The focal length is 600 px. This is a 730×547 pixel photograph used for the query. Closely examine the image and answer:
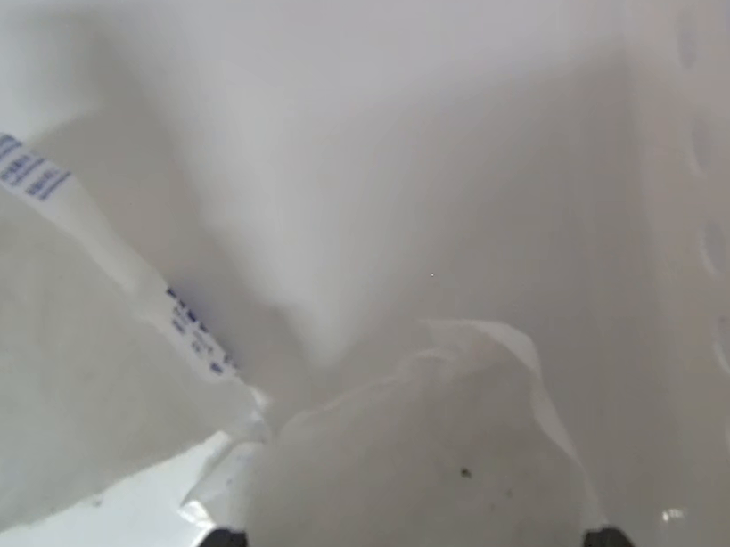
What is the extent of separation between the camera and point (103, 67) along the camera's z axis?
11.9 centimetres

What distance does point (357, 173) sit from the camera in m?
0.115

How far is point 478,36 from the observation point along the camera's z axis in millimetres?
108

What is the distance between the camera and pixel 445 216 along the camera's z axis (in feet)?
0.372

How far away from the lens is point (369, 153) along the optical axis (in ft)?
0.375

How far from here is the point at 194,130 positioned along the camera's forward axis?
11.8cm

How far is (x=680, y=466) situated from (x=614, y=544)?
0.124 feet

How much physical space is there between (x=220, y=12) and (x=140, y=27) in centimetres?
1.6

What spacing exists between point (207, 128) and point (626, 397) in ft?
0.308

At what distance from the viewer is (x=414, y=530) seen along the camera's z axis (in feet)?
0.283

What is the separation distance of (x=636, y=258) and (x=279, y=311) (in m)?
0.069

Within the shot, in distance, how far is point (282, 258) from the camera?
0.119 m

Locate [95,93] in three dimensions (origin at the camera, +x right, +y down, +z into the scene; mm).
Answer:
(-53, -34, 120)

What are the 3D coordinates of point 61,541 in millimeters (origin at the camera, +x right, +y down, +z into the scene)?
(-63, 51, 134)

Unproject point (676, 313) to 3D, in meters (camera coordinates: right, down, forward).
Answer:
(0.058, 0.007, 0.109)

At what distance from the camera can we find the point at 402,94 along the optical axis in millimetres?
112

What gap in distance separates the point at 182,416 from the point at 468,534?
5.9cm
